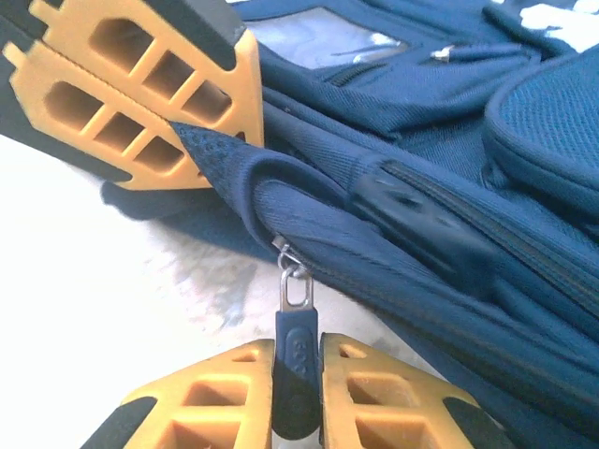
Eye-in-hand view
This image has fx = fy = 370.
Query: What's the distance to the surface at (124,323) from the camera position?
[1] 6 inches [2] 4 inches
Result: [1]
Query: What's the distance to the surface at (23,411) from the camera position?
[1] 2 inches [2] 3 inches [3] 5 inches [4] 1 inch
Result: [3]
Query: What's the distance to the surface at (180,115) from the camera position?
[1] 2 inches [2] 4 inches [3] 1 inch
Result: [2]
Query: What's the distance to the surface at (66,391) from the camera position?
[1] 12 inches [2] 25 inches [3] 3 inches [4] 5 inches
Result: [4]
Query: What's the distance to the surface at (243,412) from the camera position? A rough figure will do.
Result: 2 inches.
